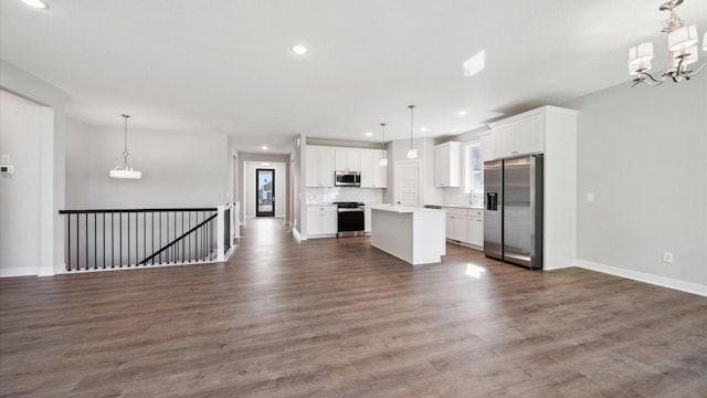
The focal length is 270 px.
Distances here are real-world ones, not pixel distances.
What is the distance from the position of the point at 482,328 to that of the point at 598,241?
318cm

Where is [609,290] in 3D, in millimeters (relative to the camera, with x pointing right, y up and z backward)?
(3161, -1126, -3322)

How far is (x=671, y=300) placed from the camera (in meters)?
3.00

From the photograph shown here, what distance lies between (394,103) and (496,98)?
5.24ft

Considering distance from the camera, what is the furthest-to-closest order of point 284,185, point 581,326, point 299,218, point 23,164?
point 284,185 → point 299,218 → point 23,164 → point 581,326

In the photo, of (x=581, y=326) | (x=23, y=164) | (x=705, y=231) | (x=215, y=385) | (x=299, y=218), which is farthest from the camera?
(x=299, y=218)

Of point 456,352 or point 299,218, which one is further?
point 299,218

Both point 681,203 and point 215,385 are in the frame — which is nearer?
point 215,385

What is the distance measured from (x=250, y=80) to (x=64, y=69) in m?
2.19

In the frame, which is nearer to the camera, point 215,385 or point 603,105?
point 215,385

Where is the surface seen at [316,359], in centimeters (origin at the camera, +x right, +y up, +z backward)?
(-27, -116, -193)

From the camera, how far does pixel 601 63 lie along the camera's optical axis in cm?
319

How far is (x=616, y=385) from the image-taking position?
1691 millimetres

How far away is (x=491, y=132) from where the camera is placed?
5.39 metres

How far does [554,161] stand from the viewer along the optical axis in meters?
4.26

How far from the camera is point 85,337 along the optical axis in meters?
2.22

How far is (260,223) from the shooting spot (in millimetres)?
10258

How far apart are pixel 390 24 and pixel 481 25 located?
811 millimetres

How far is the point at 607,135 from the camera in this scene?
3992mm

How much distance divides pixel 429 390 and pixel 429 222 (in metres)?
3.18

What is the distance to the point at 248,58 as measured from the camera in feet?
9.86

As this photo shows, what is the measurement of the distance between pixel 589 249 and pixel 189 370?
5417mm

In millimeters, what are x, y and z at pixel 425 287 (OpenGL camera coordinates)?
(916, -1126, -3402)
